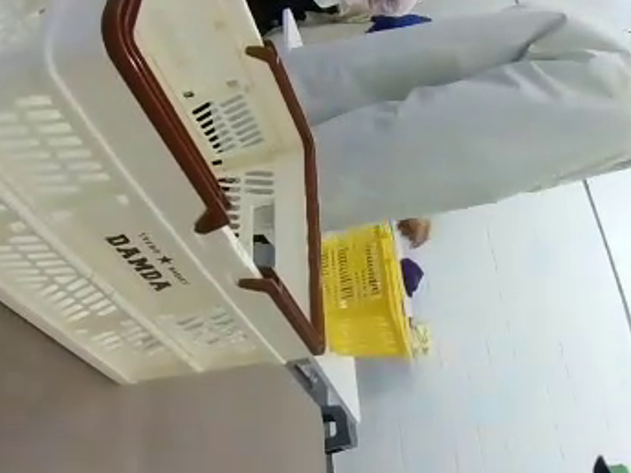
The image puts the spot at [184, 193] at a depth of 0.368 meters.
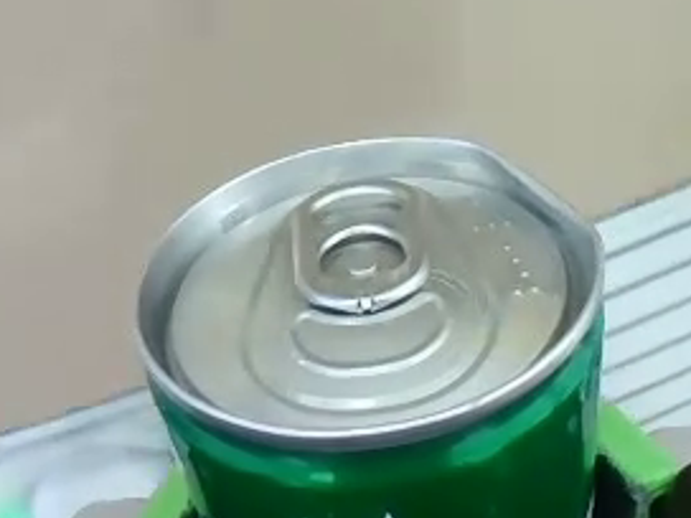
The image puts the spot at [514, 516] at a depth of 0.106 meters.
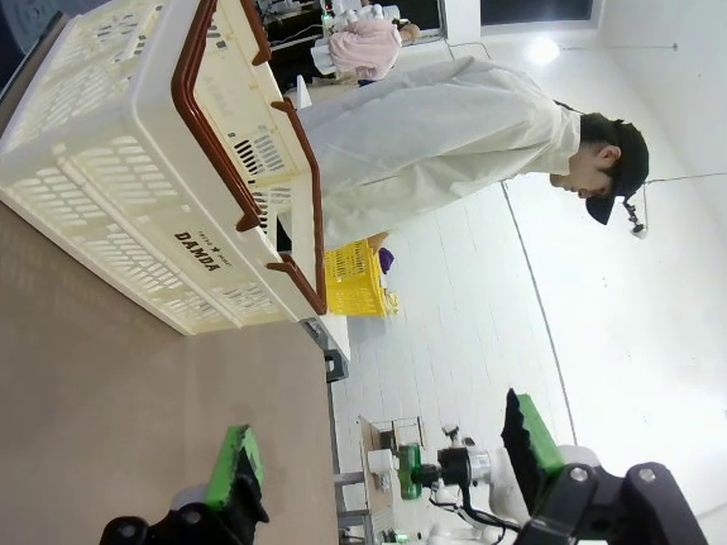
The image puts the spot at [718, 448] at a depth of 3.141 meters.
